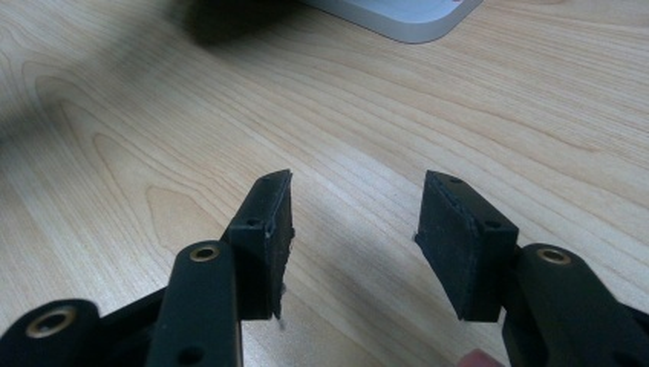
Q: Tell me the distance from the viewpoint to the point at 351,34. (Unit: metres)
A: About 0.197 metres from the camera.
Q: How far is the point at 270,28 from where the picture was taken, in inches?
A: That's 8.4 inches.
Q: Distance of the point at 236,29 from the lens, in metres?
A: About 0.218 metres from the camera.
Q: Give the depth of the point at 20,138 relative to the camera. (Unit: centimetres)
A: Looks like 19.2 centimetres.
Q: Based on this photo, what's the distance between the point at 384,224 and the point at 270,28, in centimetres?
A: About 15.3 centimetres apart.
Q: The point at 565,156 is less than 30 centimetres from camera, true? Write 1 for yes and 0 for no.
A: 1
